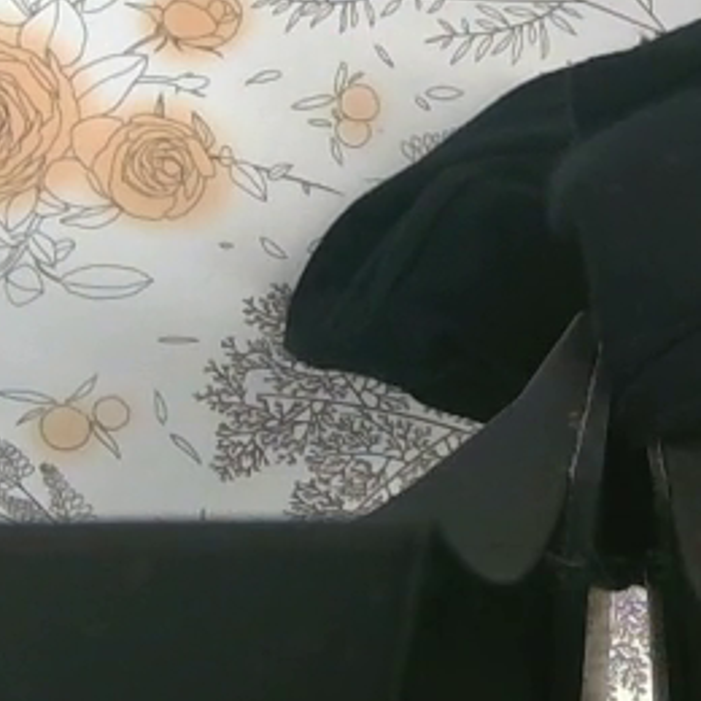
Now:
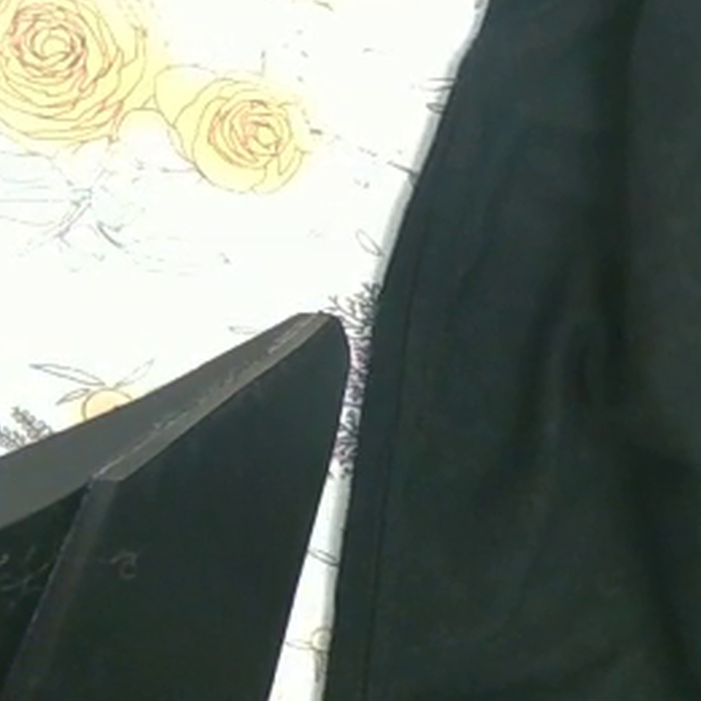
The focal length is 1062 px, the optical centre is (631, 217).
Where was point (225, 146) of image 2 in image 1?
[137, 181]
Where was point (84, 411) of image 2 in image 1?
[42, 427]
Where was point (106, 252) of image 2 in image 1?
[45, 285]
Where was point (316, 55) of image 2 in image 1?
[206, 92]
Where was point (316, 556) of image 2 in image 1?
hidden
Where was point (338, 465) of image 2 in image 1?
[271, 450]
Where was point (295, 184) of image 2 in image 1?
[201, 205]
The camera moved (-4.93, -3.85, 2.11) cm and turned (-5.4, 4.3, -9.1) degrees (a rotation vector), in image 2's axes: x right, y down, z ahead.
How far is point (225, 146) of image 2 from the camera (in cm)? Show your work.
Match in image 1: (137, 181)
Lens distortion: small
Without the rotation = (137, 181) rotated by (5.4, -4.3, 9.1) degrees = (51, -11)
Disparity in x = 51 − 225 = -174 px
Pixels from centre = 51 − 631 = -580 px
Depth = (focal length × move right − pixels from centre × move ahead) / disparity = (1062 × (-4.93) − (-580) × 2.11) / (-174) = (-5235.66 − (-1223.8)) / (-174) = -4011.86 / (-174) = 23.1 cm
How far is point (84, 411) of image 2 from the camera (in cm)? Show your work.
Match in image 1: (42, 427)
Lens distortion: small
Without the rotation = (42, 427) rotated by (5.4, -4.3, 9.1) degrees = (-79, 227)
Disparity in y = 227 − 411 = -184 px
Pixels from centre = 227 − 217 = 10 px
Depth = (focal length × move down − pixels from centre × move ahead) / disparity = (1062 × (-3.85) − 10 × 2.11) / (-184) = (-4088.7 − 21.1) / (-184) = -4109.8 / (-184) = 22.3 cm
